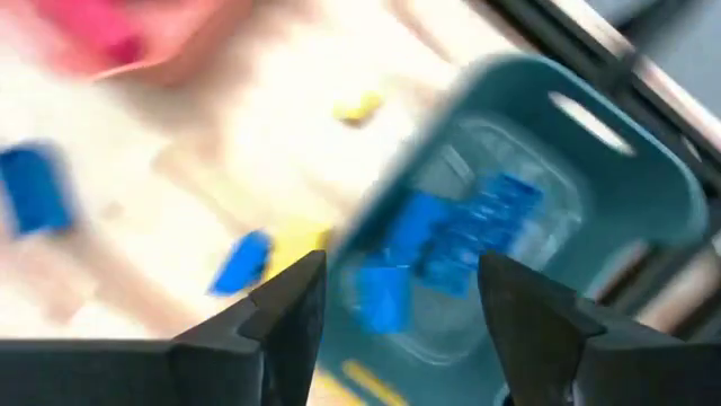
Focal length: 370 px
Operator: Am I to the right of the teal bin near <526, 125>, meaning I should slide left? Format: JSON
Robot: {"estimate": false}
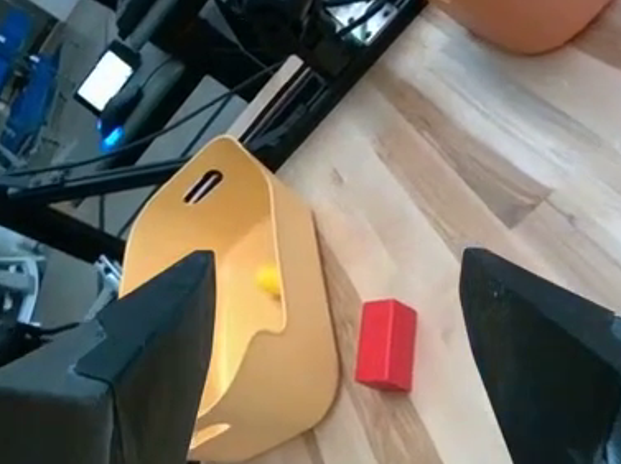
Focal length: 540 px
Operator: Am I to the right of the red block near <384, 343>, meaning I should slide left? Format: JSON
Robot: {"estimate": false}
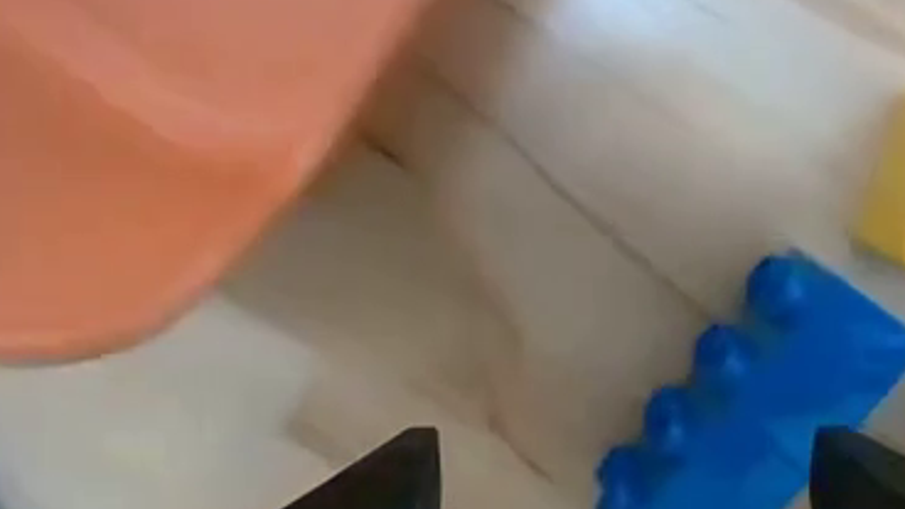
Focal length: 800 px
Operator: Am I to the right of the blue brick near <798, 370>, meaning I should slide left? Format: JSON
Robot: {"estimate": false}
